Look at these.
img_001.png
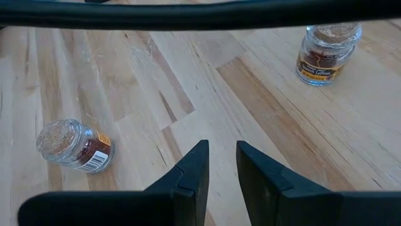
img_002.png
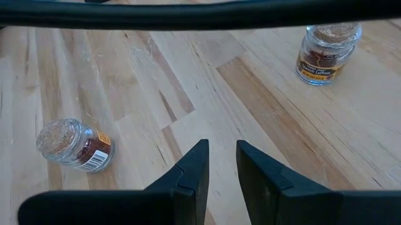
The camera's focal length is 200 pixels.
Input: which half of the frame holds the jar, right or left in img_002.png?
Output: Left
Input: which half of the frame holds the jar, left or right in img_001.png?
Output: Left
